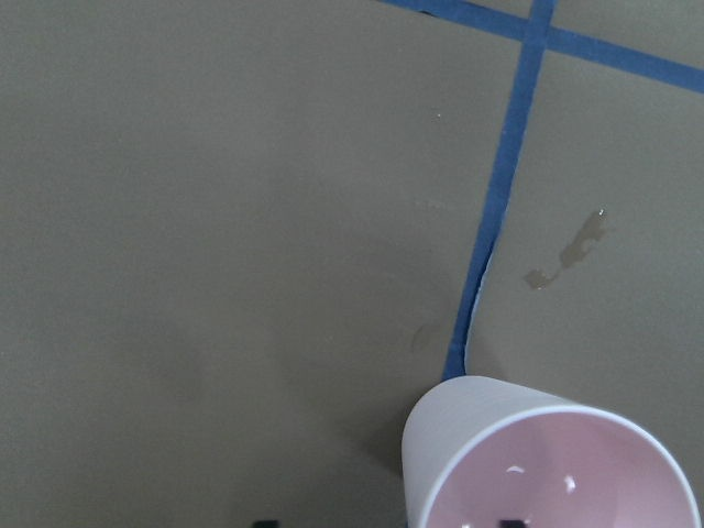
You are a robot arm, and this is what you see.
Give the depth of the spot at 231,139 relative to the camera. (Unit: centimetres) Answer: 21.4 cm
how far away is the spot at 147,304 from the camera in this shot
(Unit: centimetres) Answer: 21.3 cm
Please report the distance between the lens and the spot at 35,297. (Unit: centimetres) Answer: 20.9 cm
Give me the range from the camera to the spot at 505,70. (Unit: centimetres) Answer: 22.2 cm
